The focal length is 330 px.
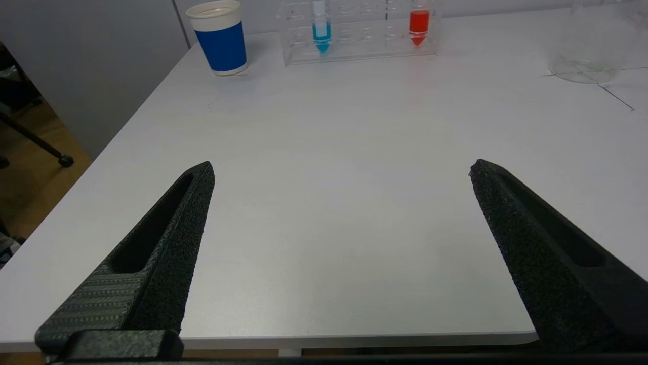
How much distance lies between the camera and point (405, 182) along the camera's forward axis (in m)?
0.298

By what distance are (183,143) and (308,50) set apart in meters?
0.257

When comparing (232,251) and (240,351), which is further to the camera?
(232,251)

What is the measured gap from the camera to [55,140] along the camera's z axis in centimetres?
198.9

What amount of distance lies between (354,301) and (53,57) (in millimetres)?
943

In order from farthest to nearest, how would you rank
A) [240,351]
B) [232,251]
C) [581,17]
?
[581,17] > [232,251] > [240,351]

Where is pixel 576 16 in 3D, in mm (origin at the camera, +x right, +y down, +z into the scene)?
(311, -198, 394)

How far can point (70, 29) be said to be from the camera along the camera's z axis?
28.55 inches

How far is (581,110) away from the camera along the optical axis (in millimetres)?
354

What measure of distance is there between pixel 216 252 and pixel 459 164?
23.2cm

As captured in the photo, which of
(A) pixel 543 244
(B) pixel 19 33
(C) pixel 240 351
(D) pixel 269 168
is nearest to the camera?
(A) pixel 543 244

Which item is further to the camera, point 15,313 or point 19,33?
point 19,33

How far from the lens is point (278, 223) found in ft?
0.908

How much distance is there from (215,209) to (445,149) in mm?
230

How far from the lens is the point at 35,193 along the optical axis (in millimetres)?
1669

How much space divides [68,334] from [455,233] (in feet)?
0.802

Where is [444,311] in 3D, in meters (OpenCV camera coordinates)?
(0.080, 0.084, 0.209)

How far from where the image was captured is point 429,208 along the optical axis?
0.893ft

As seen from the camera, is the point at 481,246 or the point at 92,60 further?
the point at 92,60

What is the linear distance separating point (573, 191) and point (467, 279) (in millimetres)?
133

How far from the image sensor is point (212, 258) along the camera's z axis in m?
0.258

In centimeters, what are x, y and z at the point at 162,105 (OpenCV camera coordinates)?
(-22.1, -10.5, 45.5)

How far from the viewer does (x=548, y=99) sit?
14.80 inches
